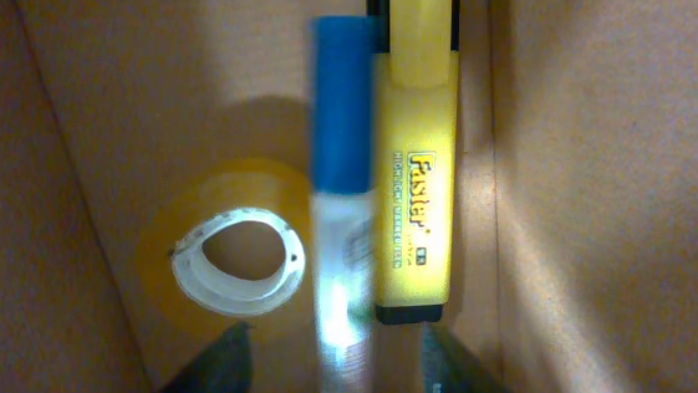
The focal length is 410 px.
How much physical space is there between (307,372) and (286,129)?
0.089m

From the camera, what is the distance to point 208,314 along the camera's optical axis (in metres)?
0.129

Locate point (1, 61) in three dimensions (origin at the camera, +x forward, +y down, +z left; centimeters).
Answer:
(9.9, -3.4, 8.8)

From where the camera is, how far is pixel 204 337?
0.134 m

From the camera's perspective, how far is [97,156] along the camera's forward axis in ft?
0.388

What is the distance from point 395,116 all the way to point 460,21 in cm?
3.8

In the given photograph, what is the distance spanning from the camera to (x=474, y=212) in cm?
13.5

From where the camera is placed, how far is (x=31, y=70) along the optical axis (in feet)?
0.352

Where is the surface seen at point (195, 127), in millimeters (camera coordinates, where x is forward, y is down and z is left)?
(119, -21, 46)

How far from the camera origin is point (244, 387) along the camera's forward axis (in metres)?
0.088

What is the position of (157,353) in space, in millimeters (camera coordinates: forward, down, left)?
(138, 55, 67)

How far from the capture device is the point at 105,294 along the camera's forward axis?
12.5 centimetres

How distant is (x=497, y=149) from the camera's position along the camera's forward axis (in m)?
0.126

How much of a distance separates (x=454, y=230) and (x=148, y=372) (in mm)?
118

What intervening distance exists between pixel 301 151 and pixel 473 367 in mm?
78

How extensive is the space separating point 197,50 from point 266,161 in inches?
1.46

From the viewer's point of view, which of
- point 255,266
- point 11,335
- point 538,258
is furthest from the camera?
point 255,266

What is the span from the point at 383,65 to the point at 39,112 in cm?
9.5

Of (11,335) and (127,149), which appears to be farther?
(127,149)

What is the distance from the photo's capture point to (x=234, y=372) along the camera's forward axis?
79 millimetres

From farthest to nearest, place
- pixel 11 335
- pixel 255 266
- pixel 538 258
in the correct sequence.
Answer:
pixel 255 266, pixel 538 258, pixel 11 335

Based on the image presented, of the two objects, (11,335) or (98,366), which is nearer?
(11,335)

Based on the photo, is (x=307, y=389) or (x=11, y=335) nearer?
(x=11, y=335)
